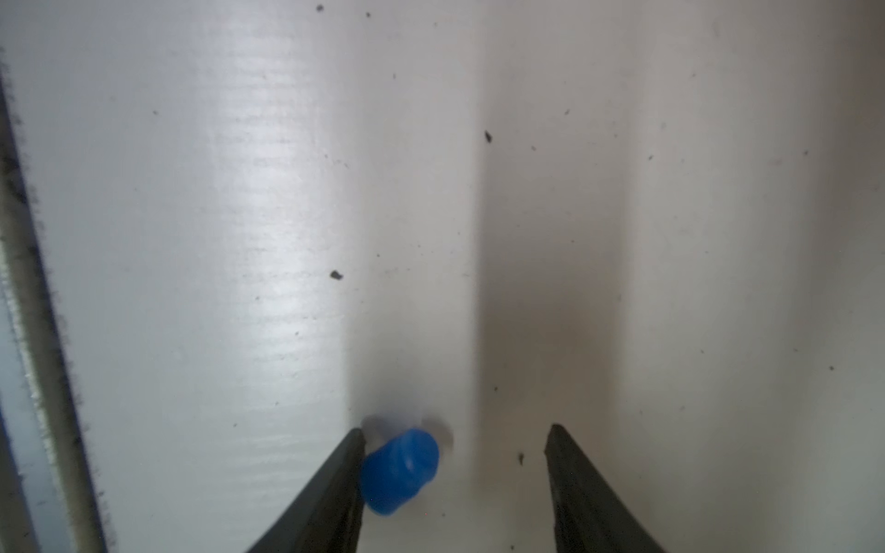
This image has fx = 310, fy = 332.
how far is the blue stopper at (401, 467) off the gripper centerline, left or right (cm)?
1.4 to the left
